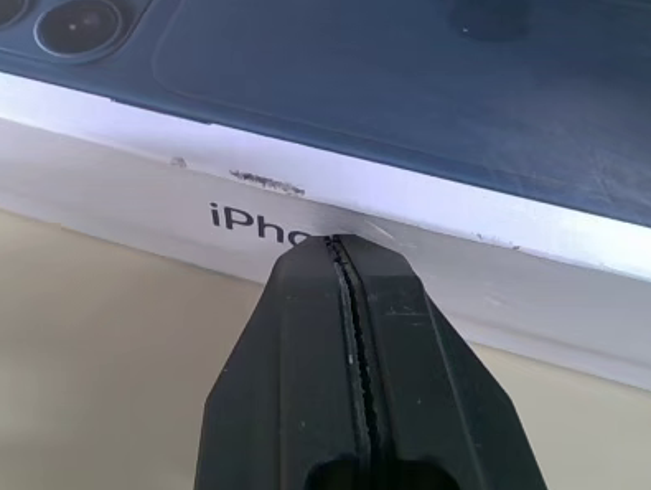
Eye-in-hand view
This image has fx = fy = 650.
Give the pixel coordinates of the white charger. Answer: I can't find the white charger in this picture.
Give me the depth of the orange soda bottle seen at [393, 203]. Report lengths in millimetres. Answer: I don't see the orange soda bottle anywhere in the frame.
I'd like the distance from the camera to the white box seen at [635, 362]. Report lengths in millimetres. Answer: Maybe 114 mm.
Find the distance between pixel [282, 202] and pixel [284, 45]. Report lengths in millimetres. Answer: It's about 27 mm.
